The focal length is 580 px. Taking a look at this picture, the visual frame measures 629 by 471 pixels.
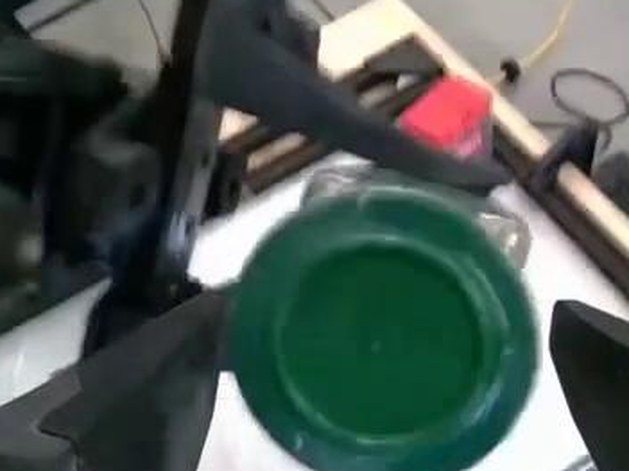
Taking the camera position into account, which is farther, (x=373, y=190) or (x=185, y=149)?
(x=185, y=149)

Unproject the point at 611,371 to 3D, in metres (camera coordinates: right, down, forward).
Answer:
(0.044, 0.020, 0.084)

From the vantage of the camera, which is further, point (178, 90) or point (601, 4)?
point (601, 4)

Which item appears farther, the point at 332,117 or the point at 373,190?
the point at 332,117

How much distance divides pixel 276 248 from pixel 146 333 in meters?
0.028

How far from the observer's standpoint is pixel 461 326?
0.324 ft

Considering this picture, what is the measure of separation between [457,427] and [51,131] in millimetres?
113

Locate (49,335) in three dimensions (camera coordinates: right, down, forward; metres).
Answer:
(-0.242, 0.092, 0.539)

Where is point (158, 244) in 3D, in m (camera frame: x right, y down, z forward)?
(-0.042, 0.002, 0.157)

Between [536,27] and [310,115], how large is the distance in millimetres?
1879

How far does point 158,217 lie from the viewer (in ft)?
0.505

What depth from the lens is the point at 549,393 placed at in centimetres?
39.2

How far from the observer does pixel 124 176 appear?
0.141 metres

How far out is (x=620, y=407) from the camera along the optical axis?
83 mm

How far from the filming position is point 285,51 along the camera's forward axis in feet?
0.446

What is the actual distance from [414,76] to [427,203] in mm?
489

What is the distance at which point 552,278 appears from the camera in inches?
17.06

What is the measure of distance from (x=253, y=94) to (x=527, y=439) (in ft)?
1.108

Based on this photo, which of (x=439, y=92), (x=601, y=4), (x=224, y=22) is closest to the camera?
(x=224, y=22)

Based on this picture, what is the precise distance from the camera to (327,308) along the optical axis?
102mm

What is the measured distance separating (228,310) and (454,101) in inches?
14.93

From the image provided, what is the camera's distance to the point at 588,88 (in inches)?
62.13

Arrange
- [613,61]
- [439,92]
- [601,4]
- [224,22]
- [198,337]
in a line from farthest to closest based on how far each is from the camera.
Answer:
1. [601,4]
2. [613,61]
3. [439,92]
4. [224,22]
5. [198,337]
